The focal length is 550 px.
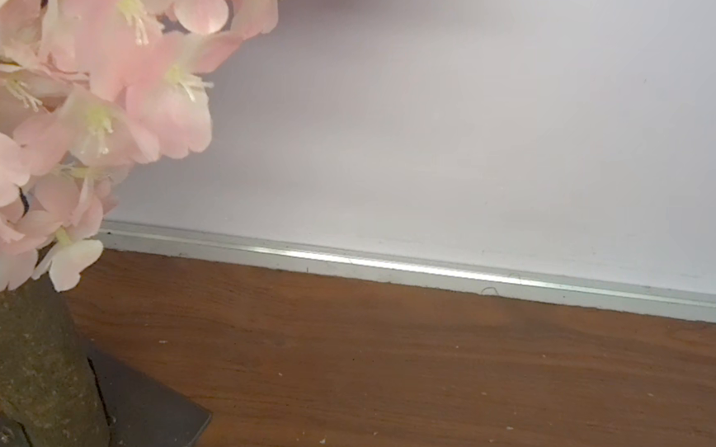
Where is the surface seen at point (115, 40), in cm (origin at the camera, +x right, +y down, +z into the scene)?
(-5.3, -3.7, 11.6)

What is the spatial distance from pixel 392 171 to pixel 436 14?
0.449 ft

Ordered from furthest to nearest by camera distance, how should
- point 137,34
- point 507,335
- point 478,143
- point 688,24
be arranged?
point 507,335, point 478,143, point 688,24, point 137,34

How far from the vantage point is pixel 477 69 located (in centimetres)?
43.2

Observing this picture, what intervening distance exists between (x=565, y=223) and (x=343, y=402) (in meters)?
0.253

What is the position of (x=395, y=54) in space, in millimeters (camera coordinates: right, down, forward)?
(28, -122, 425)

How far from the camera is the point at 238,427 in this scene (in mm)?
424

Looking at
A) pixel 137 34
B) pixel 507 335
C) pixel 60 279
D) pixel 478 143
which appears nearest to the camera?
pixel 137 34

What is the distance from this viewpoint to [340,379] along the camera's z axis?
46.4 centimetres

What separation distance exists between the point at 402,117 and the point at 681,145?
0.228 m

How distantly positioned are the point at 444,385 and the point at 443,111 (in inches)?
8.31

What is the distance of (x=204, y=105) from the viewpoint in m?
0.147

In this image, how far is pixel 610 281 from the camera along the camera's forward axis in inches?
22.20

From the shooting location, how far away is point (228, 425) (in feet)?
1.393

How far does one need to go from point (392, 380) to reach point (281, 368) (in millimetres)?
92

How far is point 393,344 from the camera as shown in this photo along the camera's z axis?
1.624 feet

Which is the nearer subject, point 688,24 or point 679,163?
point 688,24

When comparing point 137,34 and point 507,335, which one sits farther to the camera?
point 507,335

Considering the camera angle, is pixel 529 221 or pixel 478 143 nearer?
pixel 478 143

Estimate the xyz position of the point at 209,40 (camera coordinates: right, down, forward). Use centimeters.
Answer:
(-3.8, -4.3, 13.6)

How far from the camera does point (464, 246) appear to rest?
1.792 feet

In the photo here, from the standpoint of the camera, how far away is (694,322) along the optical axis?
547mm

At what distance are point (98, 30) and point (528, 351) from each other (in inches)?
18.26
